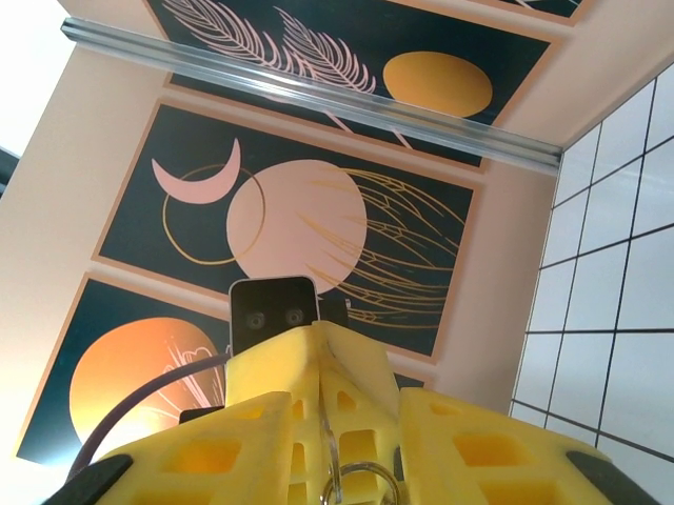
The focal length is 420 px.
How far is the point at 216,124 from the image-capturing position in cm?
77.6

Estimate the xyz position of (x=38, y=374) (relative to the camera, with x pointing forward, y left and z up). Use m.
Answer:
(0.697, 0.505, -0.199)

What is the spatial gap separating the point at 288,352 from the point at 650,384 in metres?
0.382

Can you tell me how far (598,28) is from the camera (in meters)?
0.481

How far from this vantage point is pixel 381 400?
0.342 feet

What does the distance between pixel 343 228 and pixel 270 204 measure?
0.460 feet

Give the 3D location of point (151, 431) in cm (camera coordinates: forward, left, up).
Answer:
(68.2, 30.7, -29.0)

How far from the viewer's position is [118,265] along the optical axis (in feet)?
2.397

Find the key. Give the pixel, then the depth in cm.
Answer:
(361, 486), 11.1 cm

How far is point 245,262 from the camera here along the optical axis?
0.732 metres

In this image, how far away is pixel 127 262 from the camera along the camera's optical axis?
2.401 ft

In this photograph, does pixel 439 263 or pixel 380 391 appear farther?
pixel 439 263

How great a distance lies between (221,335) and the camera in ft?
2.326

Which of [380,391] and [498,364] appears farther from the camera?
[498,364]

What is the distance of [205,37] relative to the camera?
72.2 cm

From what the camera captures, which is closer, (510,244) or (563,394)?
(563,394)

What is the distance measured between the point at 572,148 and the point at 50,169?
90.4 cm

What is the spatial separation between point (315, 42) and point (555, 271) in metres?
0.501
